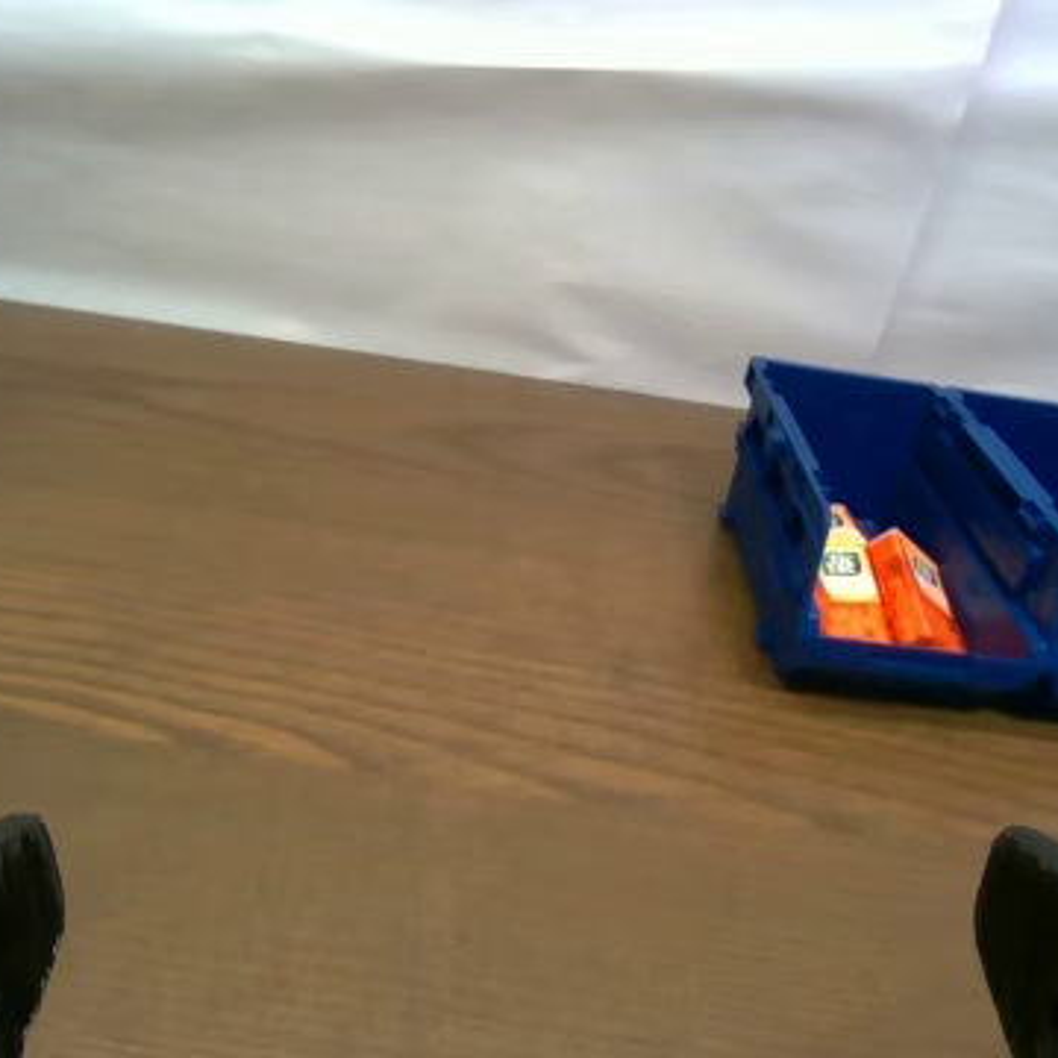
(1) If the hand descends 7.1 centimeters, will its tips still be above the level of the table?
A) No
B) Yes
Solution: B) Yes
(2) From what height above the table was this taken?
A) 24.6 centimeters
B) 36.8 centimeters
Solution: A) 24.6 centimeters
